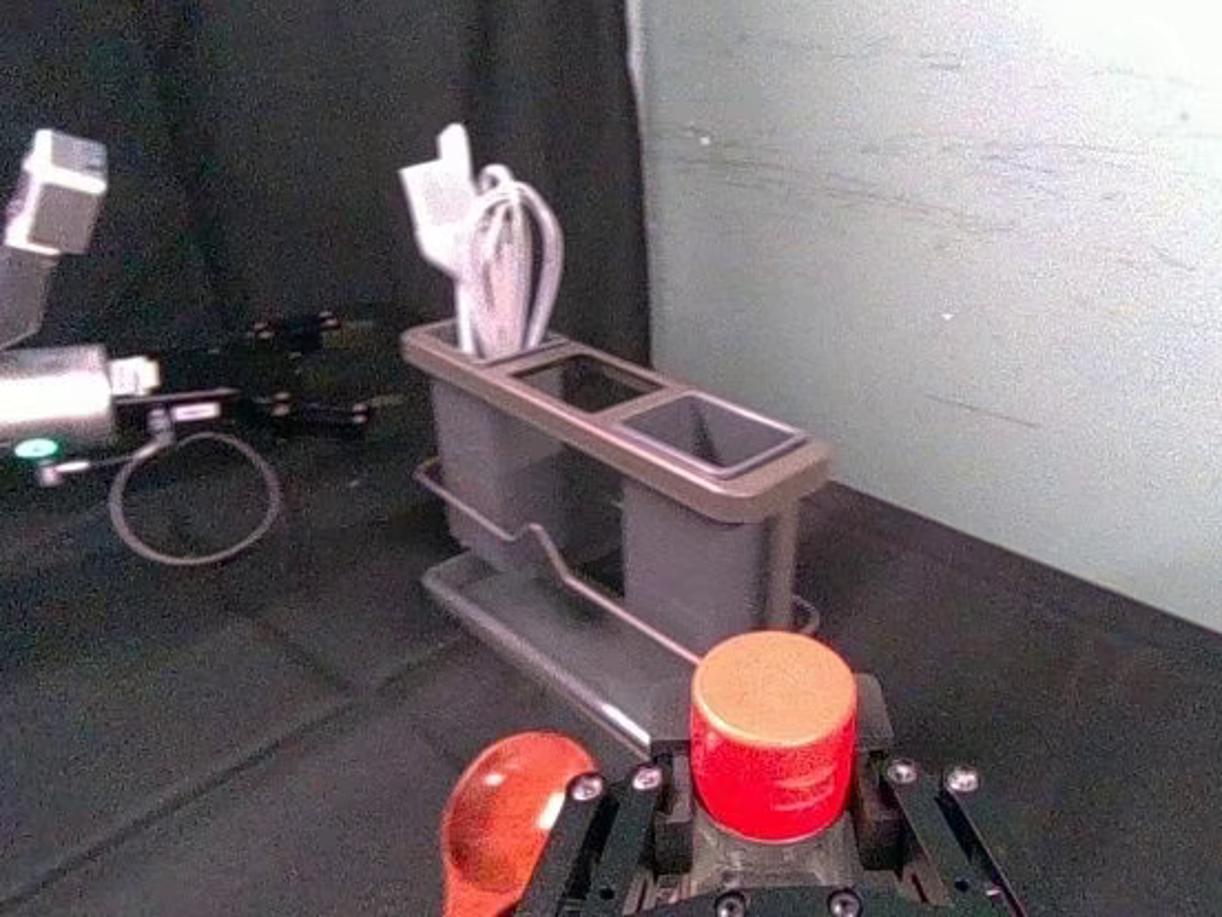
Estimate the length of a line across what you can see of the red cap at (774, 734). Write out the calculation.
Real size ≈ 3.0 cm
Endpoints: (774, 632), (774, 845)
Size in the image = 845 − 632 = 213 px
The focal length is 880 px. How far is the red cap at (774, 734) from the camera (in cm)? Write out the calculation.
Distance = focal length × real size / size in the image = 880 × 3.0 / 213 = 12.4 cm
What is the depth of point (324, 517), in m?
0.580
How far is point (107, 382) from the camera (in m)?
0.458
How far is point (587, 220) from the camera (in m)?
1.066
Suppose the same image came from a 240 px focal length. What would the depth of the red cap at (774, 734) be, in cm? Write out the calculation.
Distance = focal length × real size / size in the image = 240 × 3.0 / 213 = 3.4 cm
